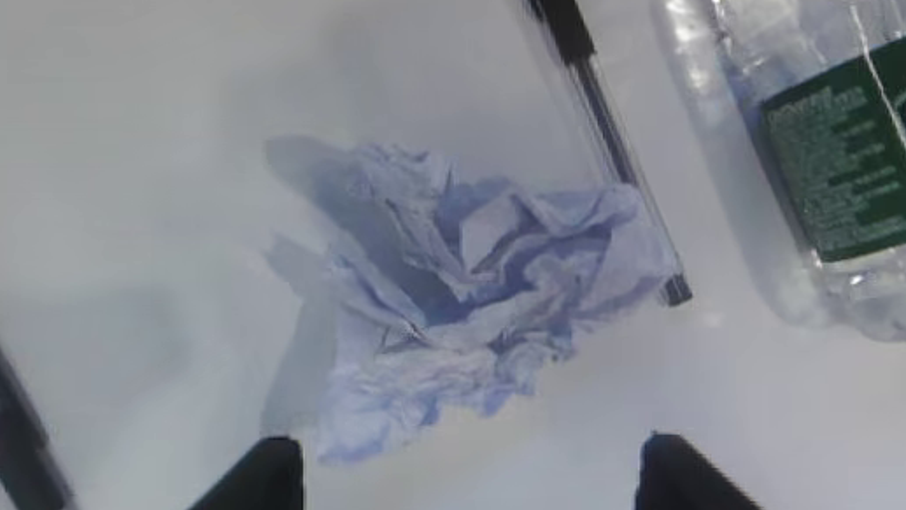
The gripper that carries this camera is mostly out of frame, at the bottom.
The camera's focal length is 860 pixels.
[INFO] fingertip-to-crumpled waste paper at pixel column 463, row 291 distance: 11.5cm
